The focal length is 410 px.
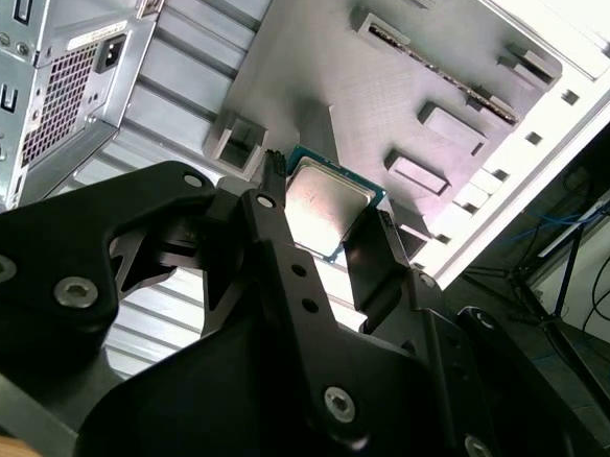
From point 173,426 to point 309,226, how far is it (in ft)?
0.34

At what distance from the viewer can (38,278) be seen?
63mm

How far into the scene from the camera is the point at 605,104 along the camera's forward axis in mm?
342

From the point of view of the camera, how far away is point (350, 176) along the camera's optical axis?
0.14m

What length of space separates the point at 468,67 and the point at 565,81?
0.08 meters

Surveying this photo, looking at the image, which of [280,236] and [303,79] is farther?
[303,79]

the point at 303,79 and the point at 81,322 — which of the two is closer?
the point at 81,322

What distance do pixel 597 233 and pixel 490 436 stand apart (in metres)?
1.45

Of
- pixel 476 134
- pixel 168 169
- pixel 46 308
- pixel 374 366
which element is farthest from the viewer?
pixel 476 134

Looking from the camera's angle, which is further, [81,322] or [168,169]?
[168,169]

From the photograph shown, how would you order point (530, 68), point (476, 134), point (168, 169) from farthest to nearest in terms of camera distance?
point (476, 134), point (530, 68), point (168, 169)

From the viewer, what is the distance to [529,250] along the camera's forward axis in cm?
140.5

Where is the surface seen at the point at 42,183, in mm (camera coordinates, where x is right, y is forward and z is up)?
(-156, 239, 27)

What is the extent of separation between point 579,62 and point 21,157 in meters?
0.38

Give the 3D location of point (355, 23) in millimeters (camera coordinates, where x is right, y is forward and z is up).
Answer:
(37, 300, 149)

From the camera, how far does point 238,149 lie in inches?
13.19

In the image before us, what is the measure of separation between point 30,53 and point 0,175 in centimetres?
6.1

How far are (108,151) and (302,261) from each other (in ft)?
1.06

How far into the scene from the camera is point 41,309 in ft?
0.19

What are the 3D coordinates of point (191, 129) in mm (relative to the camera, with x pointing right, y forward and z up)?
(-96, 346, 83)

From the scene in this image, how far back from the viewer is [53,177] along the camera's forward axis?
249 mm

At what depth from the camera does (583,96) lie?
0.34 meters

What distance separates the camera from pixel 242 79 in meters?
0.32
